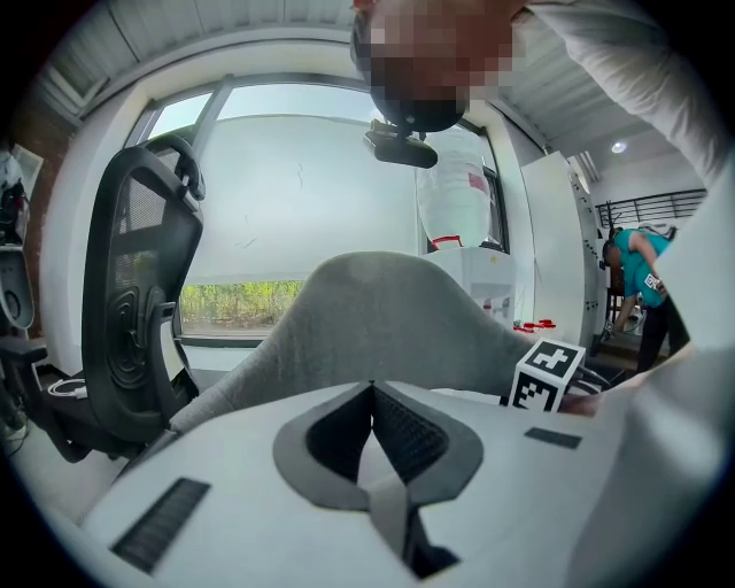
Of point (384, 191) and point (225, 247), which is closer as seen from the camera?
point (225, 247)

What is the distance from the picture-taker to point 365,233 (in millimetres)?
1068

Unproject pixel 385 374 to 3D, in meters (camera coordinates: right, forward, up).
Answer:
(0.032, 0.280, -0.138)

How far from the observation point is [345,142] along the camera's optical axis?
989mm

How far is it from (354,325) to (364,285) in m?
0.07

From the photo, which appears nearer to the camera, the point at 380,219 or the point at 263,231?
the point at 263,231

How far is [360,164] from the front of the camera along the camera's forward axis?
1.03 meters

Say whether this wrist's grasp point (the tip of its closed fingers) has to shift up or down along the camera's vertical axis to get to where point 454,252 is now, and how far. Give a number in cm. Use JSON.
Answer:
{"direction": "up", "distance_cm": 17.6}

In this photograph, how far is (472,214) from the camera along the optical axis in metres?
0.50

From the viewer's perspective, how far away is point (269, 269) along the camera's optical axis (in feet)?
3.07

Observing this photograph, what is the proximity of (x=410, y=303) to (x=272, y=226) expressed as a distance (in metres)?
0.99

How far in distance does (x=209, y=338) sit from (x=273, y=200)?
910mm

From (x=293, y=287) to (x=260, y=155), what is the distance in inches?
37.02

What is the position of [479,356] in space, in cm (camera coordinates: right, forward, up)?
(20.6, 27.4, -11.3)

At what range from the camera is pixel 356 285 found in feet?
0.94

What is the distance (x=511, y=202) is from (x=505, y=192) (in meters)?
0.13

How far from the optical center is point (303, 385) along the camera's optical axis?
0.677 feet

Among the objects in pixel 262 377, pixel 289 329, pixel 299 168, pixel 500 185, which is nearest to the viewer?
pixel 262 377

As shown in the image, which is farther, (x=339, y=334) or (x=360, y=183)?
(x=360, y=183)

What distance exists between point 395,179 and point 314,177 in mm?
566

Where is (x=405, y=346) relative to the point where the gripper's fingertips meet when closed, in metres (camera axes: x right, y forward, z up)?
(0.060, 0.182, -0.037)

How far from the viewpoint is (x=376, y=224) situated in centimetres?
108.1

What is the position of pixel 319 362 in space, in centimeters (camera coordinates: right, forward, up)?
(-6.7, 23.2, -9.6)

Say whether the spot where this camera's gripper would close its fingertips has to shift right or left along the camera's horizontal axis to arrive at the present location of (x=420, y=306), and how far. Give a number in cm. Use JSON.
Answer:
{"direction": "right", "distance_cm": 9.0}

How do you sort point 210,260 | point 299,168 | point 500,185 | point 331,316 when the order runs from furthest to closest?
point 500,185 → point 299,168 → point 210,260 → point 331,316

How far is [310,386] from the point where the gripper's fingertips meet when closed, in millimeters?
153

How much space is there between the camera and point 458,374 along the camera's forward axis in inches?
11.23
